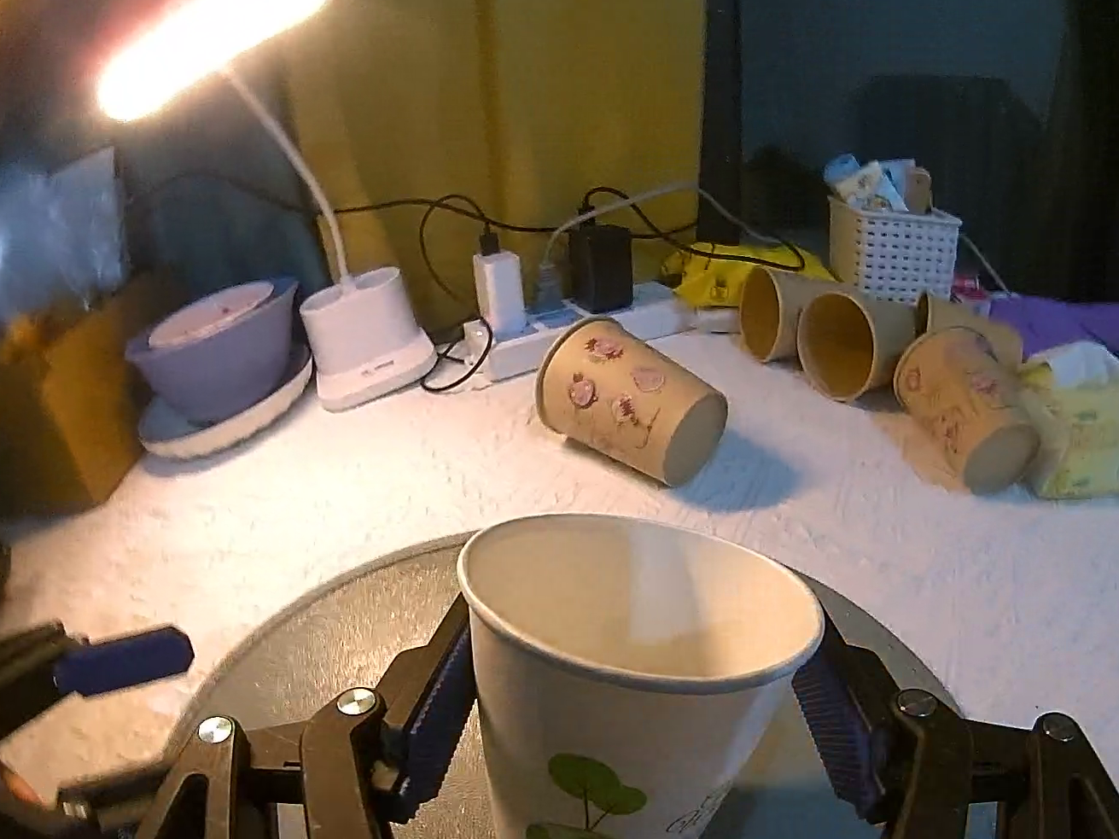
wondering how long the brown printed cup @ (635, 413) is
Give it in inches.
3.9 inches.
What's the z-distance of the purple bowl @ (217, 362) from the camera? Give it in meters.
0.285 meters.
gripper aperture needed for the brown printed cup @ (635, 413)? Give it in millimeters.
59 millimeters.
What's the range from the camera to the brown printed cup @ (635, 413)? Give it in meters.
0.247 meters.
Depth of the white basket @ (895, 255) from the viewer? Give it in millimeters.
364 millimeters.
